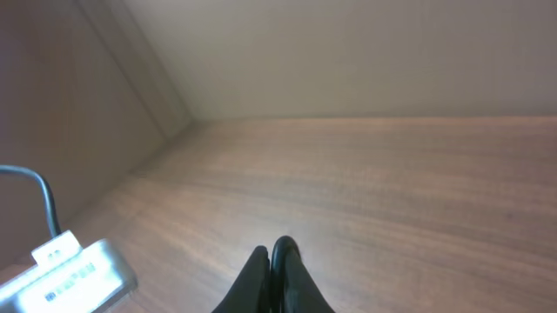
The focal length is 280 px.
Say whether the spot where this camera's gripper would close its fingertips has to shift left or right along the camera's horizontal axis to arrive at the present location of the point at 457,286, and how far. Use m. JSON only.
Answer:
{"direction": "right", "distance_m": 0.166}

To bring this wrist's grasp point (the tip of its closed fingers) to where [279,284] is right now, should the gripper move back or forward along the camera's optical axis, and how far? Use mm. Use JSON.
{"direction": "back", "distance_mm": 18}

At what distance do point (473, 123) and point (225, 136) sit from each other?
21.30 inches

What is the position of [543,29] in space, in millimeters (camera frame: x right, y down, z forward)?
(321, -151, 336)

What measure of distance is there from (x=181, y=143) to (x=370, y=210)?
2.044 feet

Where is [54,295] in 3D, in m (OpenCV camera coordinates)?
(-0.093, 0.059, 0.118)

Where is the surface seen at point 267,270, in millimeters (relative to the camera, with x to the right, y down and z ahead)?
(-2, 32, 77)

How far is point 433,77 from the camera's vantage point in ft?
1.451

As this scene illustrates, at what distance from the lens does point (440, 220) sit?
314 mm

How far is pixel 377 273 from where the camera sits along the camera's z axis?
294mm

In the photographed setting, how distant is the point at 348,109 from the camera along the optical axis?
1.881 ft

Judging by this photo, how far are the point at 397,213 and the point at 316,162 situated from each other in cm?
18.0

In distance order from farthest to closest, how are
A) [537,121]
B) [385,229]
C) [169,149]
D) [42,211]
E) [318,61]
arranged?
[169,149]
[42,211]
[318,61]
[537,121]
[385,229]

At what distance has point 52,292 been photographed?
11.8cm

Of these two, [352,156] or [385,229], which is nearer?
[385,229]

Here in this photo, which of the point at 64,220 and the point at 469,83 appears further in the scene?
the point at 64,220

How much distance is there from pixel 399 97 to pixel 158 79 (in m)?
0.700

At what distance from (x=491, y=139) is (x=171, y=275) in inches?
19.20

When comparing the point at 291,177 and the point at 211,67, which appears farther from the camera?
the point at 211,67

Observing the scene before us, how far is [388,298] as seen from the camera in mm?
271

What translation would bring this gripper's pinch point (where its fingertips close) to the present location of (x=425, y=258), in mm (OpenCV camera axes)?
(153, 71, 193)

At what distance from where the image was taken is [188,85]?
2.814 ft

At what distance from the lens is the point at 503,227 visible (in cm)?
28.1

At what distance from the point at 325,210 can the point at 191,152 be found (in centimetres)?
47.0

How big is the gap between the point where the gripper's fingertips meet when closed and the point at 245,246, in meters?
0.321

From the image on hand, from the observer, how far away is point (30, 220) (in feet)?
2.167

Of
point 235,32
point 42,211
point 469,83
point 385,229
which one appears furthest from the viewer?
point 42,211
